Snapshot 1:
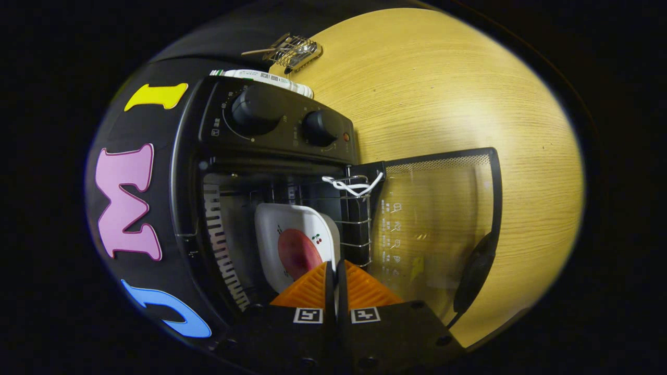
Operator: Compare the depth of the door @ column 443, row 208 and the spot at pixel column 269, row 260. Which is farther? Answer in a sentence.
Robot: It's the spot at pixel column 269, row 260.
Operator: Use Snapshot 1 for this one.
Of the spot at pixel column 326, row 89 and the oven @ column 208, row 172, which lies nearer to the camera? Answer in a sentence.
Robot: The oven @ column 208, row 172 is the nearer one.
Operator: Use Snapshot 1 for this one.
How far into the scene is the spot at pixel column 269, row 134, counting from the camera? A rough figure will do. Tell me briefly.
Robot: 10 cm or so.
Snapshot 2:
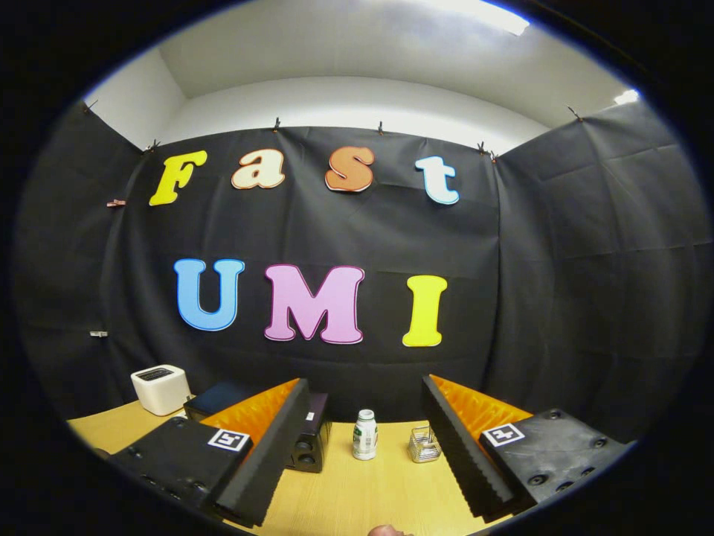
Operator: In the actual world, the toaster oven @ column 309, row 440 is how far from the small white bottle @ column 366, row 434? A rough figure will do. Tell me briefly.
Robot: ~16 cm
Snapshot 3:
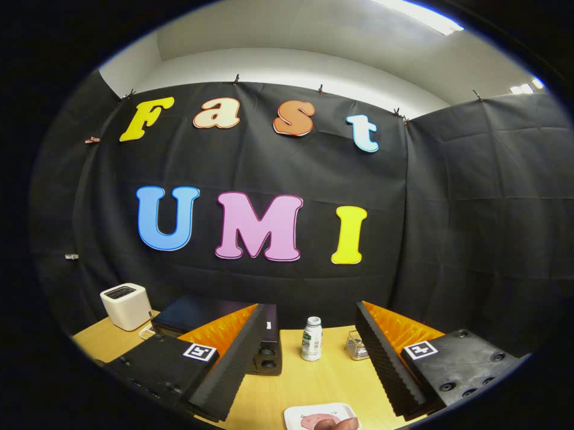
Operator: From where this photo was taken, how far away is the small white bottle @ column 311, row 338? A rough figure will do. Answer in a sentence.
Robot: It's 43 cm away.
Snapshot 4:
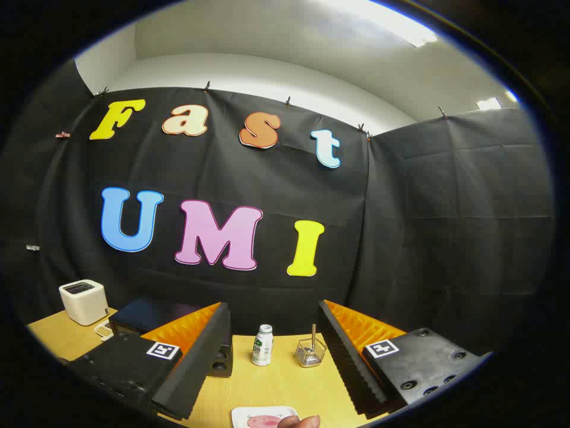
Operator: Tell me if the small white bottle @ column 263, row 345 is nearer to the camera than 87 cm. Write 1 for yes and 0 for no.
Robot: 1
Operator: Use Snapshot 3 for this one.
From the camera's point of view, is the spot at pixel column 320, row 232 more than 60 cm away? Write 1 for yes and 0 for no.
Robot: 1
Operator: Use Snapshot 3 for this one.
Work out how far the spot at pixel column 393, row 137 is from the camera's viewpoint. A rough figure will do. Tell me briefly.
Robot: Roughly 98 cm from the viewpoint.
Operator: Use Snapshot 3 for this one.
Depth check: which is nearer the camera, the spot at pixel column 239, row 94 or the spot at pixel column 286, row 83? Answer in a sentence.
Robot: The spot at pixel column 239, row 94 is closer.
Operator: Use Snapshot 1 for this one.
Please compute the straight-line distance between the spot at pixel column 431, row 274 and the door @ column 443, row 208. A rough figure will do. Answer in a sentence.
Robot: My estimate is 10 cm.
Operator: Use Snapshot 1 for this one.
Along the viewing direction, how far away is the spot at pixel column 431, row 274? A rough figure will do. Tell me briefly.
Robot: Around 16 cm.
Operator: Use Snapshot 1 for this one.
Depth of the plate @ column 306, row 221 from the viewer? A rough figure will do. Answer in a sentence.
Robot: The camera is 17 cm from the plate @ column 306, row 221.
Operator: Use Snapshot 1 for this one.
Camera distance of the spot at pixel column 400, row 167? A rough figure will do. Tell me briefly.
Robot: Close to 19 cm.
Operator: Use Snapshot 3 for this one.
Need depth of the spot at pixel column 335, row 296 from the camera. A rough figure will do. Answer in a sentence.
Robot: That's 82 cm.
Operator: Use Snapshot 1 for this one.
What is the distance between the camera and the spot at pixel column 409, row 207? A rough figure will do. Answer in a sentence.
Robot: I'd say 18 cm.
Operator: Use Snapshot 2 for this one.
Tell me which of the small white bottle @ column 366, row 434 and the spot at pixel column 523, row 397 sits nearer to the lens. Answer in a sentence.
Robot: The small white bottle @ column 366, row 434 is closer.
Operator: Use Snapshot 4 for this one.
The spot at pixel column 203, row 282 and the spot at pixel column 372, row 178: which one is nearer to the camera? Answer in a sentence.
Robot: The nearer one is the spot at pixel column 203, row 282.
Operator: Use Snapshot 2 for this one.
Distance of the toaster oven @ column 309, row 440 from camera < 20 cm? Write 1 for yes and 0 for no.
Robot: 0
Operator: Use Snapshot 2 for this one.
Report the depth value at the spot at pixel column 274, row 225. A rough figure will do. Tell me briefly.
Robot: 92 cm or so.
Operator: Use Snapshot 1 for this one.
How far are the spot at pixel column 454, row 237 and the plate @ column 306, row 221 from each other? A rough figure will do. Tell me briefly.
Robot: Close to 16 cm.
